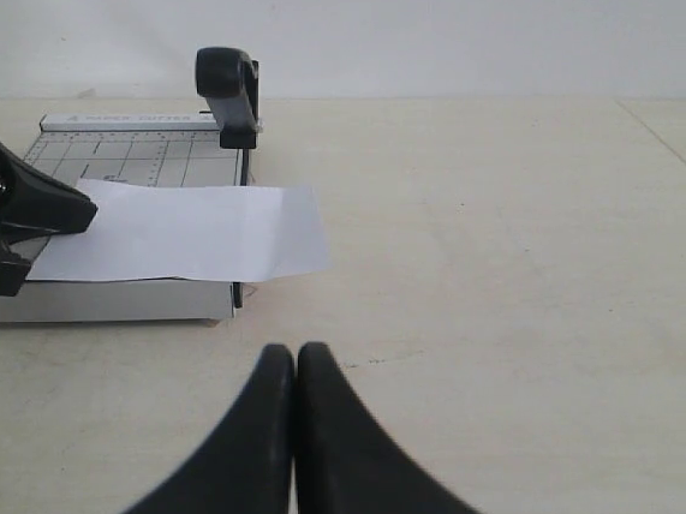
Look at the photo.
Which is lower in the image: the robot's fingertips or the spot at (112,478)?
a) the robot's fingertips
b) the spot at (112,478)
b) the spot at (112,478)

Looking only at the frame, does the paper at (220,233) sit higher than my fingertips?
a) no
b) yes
b) yes

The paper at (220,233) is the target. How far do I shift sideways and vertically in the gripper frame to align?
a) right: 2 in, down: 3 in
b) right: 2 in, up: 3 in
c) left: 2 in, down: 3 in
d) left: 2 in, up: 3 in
c) left: 2 in, down: 3 in

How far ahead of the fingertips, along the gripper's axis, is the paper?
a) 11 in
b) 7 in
a) 11 in

